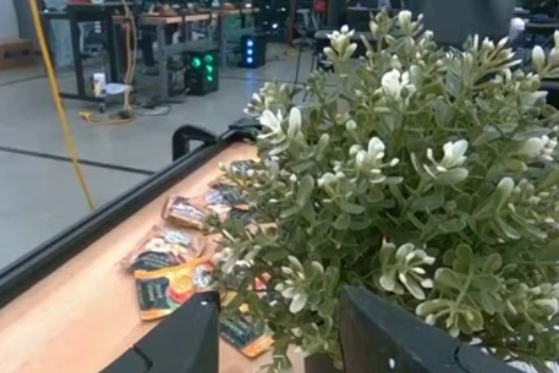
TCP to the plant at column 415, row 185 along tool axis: 6.3 centimetres
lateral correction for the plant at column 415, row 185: Right
